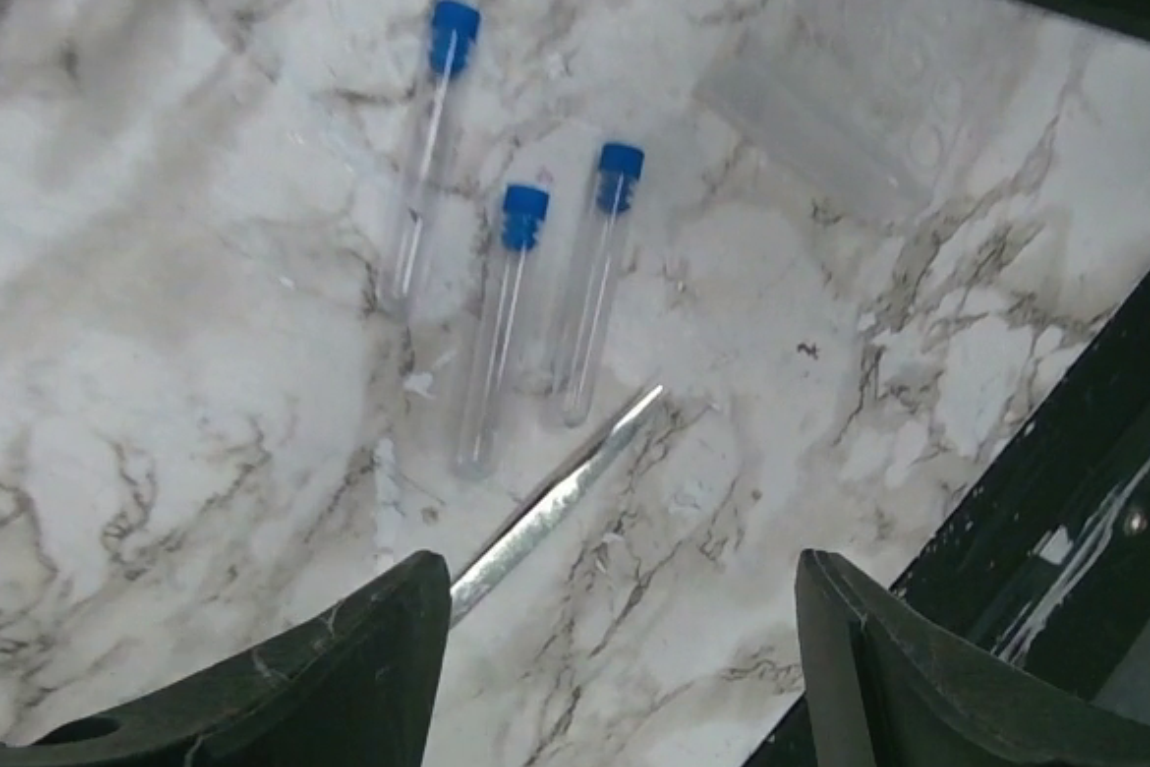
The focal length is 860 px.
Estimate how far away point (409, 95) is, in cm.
23.3
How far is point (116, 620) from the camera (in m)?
0.22
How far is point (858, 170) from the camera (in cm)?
29.5
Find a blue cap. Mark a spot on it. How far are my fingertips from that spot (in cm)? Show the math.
Where the fingertips would meet: pixel (626, 570), depth ≈ 14.9 cm
Blue cap: pixel (523, 197), depth ≈ 24.0 cm
Forward = object depth − fingertip depth = 24.0 − 14.9 = 9.1 cm
Right of the fingertips ≈ -3.4 cm
Down from the fingertips ≈ -9.3 cm
Total distance = √(forward² + right² + down²) = √(9.1² + (-3.4)² + (-9.3)²) = 13.4 cm
